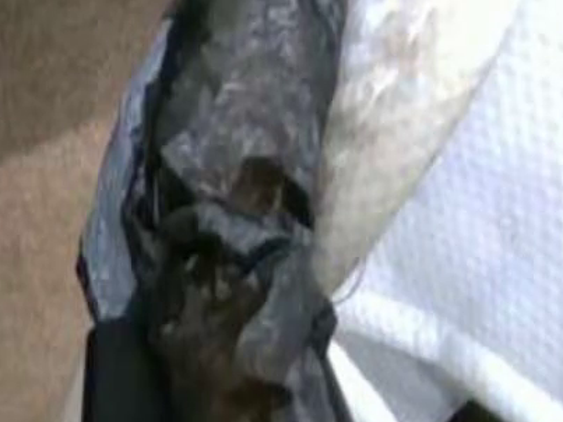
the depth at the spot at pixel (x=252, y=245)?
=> About 9.3 centimetres from the camera.
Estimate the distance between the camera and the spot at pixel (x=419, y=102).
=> Its depth is about 12.3 centimetres.
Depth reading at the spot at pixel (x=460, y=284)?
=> Depth: 19.6 centimetres.
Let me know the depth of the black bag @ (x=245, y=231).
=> Roughly 9.4 centimetres.
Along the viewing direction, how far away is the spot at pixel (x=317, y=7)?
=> The camera is 10.6 centimetres from the spot at pixel (x=317, y=7).
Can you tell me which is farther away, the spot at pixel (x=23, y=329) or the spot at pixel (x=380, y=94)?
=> I'd go with the spot at pixel (x=23, y=329).
